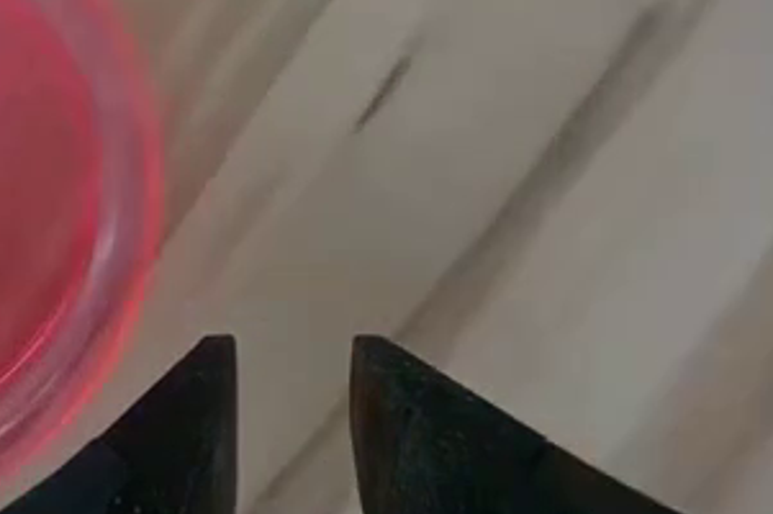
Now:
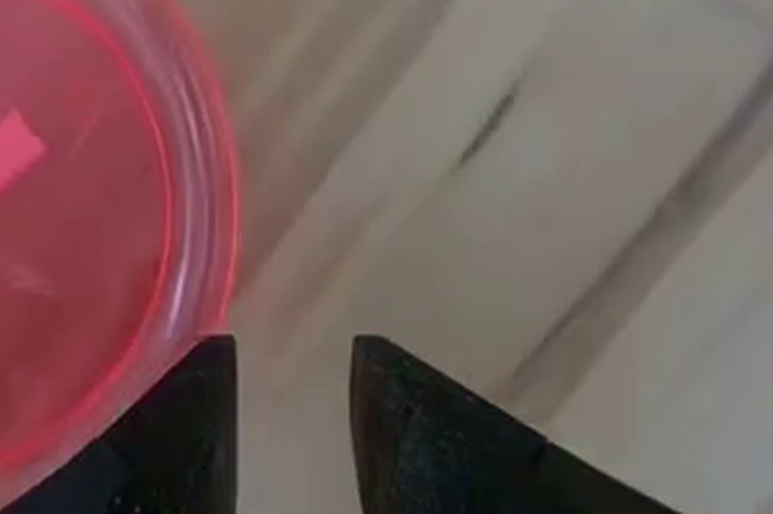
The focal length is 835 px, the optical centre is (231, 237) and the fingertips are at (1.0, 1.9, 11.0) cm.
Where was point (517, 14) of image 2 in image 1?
out of view
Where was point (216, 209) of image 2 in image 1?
[139, 175]
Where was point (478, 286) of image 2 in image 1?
[381, 235]
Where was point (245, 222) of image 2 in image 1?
[165, 186]
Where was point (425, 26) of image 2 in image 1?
out of view
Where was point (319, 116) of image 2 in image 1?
[228, 84]
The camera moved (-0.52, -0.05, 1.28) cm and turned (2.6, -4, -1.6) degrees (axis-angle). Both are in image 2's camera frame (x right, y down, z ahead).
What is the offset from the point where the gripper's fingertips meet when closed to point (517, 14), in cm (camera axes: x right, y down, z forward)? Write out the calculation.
Match in image 1: out of view, so can't triangulate
Depth ≈ 17.4 cm
Right of the camera = (x - centre x) · depth / focal length = (517 - 231) · 17.4 / 835 = 6.0 cm
Down from the camera = (y - centre y) · depth / focal length = (14 - 237) · 17.4 / 835 = -4.6 cm
From the fingertips = (right, down, depth) - fingertips = (6.0, -4.6, 17.4) - (1.0, 1.9, 11.0) = (5.0, -6.5, 6.4) cm
Would the fingertips close on that exact spot? no
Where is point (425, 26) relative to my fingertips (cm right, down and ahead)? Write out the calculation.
Match in image 1: out of view, so can't triangulate
Depth ≈ 17.7 cm
Right of the camera = (x - centre x) · depth / focal length = (425 - 231) · 17.7 / 835 = 4.1 cm
Down from the camera = (y - centre y) · depth / focal length = (26 - 237) · 17.7 / 835 = -4.5 cm
From the fingertips = (right, down, depth) - fingertips = (4.1, -4.5, 17.7) - (1.0, 1.9, 11.0) = (3.1, -6.4, 6.7) cm
Would the fingertips close on that exact spot? no
